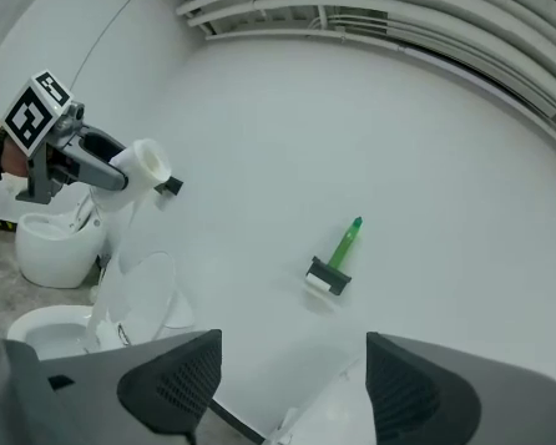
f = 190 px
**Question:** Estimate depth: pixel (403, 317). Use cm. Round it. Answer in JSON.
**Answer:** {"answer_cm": 63}

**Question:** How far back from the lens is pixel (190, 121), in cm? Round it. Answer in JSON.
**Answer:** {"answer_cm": 129}

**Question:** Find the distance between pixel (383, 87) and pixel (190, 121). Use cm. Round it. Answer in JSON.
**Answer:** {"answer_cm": 132}

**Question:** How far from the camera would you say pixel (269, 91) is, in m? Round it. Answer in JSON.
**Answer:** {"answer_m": 1.10}

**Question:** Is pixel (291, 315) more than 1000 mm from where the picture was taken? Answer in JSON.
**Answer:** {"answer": false}

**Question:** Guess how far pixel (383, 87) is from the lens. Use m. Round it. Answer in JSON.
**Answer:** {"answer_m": 0.87}

